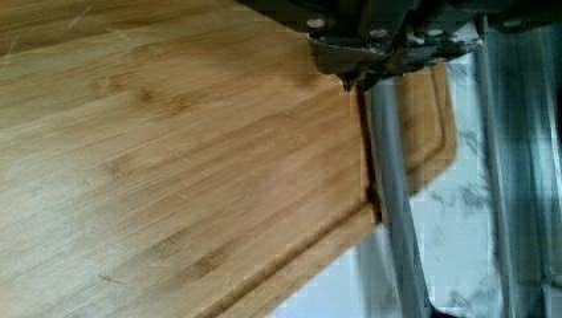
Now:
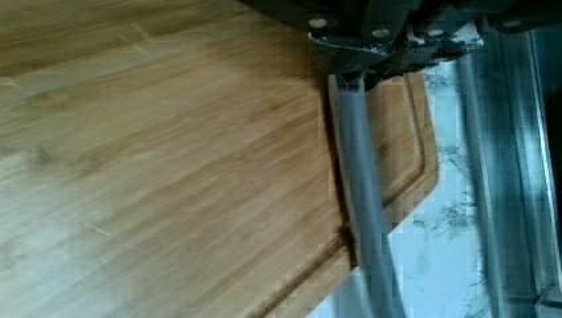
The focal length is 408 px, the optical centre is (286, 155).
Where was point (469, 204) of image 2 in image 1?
[484, 188]
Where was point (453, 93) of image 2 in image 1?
[473, 83]
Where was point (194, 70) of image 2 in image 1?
[256, 39]
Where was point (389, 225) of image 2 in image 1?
[410, 193]
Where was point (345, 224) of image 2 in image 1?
[371, 185]
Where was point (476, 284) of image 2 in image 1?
[488, 264]
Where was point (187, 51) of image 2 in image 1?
[251, 22]
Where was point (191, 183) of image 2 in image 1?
[251, 131]
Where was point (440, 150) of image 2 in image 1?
[459, 133]
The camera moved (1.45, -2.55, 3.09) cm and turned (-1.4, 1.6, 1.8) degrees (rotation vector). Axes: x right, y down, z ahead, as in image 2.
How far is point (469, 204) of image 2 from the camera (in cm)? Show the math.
Same point in image 1: (484, 188)
Lens distortion: small
Without the rotation = (484, 188) rotated by (1.4, -1.6, -1.8) degrees = (471, 172)
Parallax in y = 172 - 204 = -32 px
Pixels from centre = 172 - 155 = 17 px
Depth = (focal length × move down - pixels from centre × move ahead) / parallax = (408 × (-2.55) - 17 × 3.09) / (-32) = (-1040.4 - 52.53) / (-32) = -1092.93 / (-32) = 34.2 cm
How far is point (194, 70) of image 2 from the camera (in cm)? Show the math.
Same point in image 1: (256, 39)
Lens distortion: small
Without the rotation = (256, 39) rotated by (1.4, -1.6, -1.8) degrees = (240, 29)
Parallax in x = 240 - 194 = 46 px
Pixels from centre = 240 - 286 = -46 px
Depth = (focal length × move right - pixels from centre × move ahead) / parallax = (408 × 1.45 - (-46) × 3.09) / 46 = (591.6 - (-142.14)) / 46 = 733.74 / 46 = 16.0 cm
